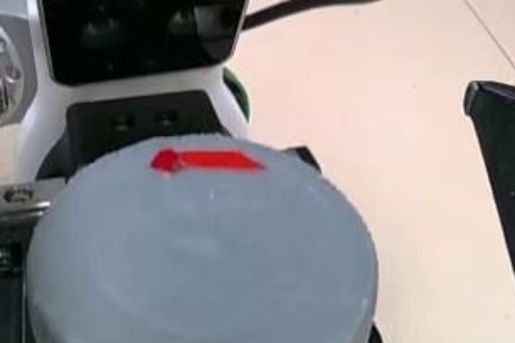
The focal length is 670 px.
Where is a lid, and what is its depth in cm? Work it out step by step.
Position in the image: (204, 288)
Opposite edges: (27, 290), (376, 290)
Span in the image = 376 - 27 = 349 px
True span ~ 4.1 cm
Distance = focal length * true span / span in the image = 670 * 4.1 / 349 = 7.9 cm
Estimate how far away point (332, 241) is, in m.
0.081
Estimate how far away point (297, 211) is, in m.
0.084
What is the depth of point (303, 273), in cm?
7.6
